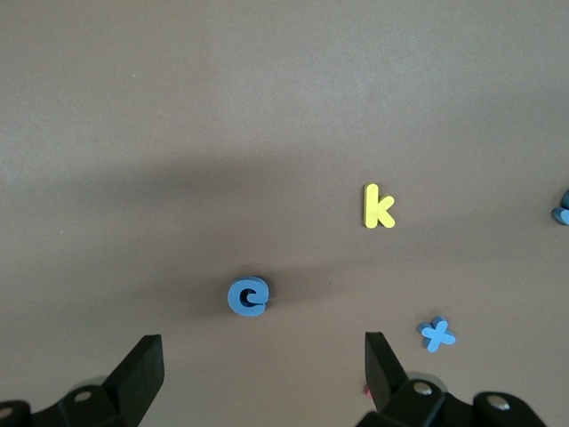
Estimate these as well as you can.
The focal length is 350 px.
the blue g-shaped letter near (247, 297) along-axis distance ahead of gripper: 10.2 centimeters
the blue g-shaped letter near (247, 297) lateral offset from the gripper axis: left: 1.8 centimeters
